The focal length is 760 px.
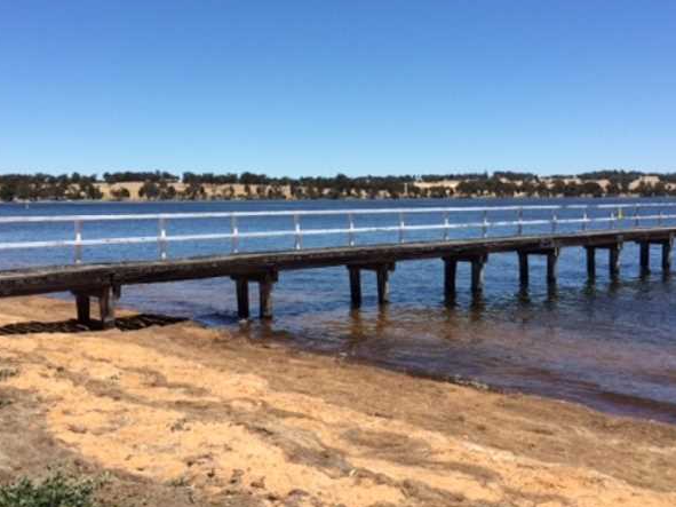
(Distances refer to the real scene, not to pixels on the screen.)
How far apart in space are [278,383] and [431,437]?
323 centimetres

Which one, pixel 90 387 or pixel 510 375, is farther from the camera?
pixel 510 375

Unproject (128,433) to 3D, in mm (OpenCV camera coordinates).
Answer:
(-2018, 1728, 7285)

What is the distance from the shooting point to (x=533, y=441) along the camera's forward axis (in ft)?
30.5

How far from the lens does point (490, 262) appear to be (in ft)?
138

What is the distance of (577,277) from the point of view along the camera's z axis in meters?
34.3

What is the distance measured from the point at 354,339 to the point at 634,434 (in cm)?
811

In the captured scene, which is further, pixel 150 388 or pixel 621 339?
pixel 621 339

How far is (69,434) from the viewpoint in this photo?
280 inches

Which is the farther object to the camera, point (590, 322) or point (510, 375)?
point (590, 322)

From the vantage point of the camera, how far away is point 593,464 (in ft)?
28.1

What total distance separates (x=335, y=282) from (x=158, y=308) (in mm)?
9629

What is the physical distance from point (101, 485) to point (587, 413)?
26.1 feet

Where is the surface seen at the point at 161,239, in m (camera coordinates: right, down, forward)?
(-3.72, -0.29, 15.78)

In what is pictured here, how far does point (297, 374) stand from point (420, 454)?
189 inches

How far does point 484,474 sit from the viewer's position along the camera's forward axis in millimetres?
7396

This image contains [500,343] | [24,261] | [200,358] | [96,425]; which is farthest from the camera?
[24,261]

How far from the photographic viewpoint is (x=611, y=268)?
32135 millimetres

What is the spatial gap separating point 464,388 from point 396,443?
4.65 meters

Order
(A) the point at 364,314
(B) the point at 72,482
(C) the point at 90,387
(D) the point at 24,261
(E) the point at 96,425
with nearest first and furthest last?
(B) the point at 72,482
(E) the point at 96,425
(C) the point at 90,387
(A) the point at 364,314
(D) the point at 24,261

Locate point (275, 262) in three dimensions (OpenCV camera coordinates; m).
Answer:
(-1.61, 0.23, 19.28)

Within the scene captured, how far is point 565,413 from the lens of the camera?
37.1 feet

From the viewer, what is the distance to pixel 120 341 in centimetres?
1384
